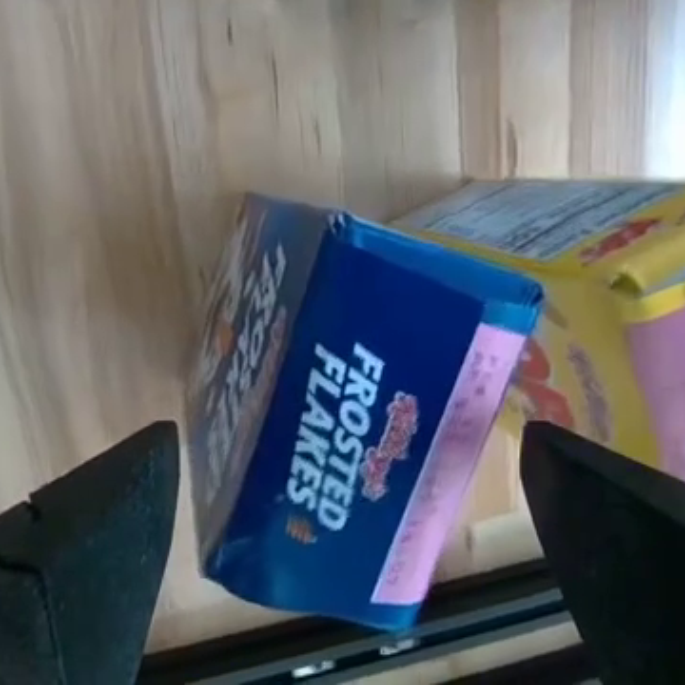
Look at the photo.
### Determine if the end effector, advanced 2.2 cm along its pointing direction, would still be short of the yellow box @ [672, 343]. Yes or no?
no

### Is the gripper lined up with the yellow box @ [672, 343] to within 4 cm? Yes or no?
no

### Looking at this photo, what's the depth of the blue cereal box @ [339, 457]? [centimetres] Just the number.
9.9

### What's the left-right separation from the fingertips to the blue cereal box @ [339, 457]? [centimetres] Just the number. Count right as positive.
-0.5

